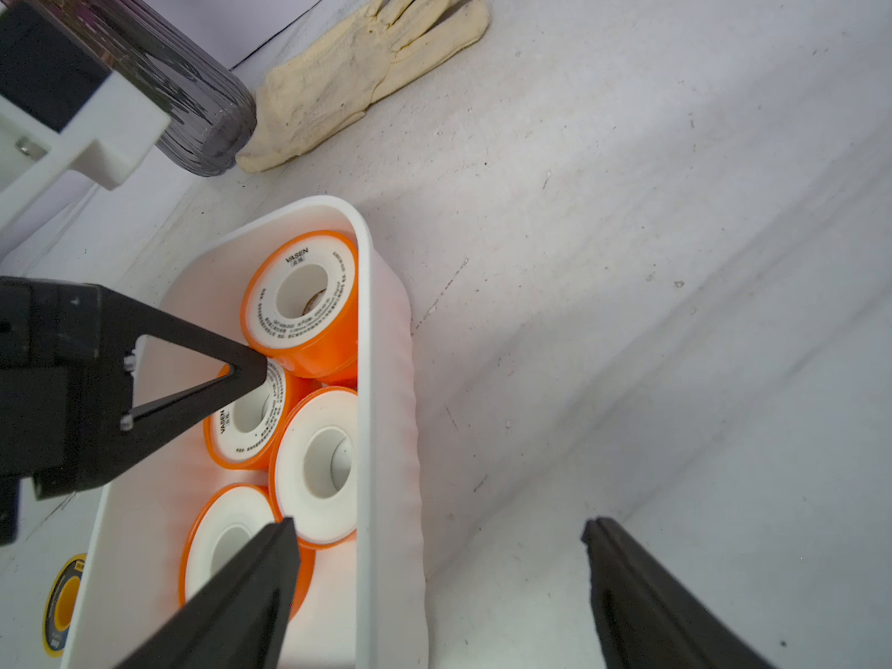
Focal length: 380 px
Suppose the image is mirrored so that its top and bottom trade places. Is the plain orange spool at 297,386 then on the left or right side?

Left

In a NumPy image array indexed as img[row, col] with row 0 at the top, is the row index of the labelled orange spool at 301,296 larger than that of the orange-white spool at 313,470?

No

